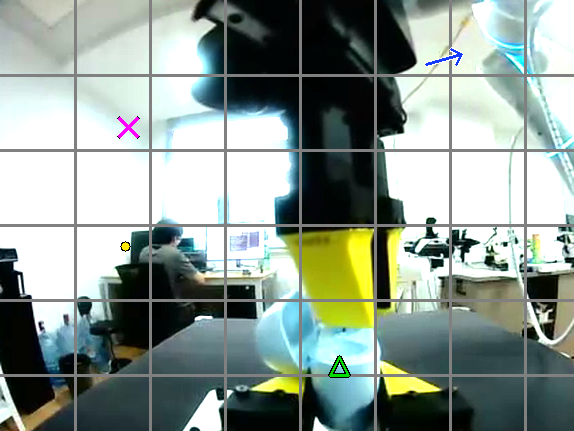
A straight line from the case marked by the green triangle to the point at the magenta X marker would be 3.5 meters long.
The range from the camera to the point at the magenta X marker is 2.8 meters.
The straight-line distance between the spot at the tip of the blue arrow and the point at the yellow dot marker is 3.6 meters.
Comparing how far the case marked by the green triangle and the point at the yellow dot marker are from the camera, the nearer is the case marked by the green triangle.
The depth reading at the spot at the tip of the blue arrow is 1.7 meters.
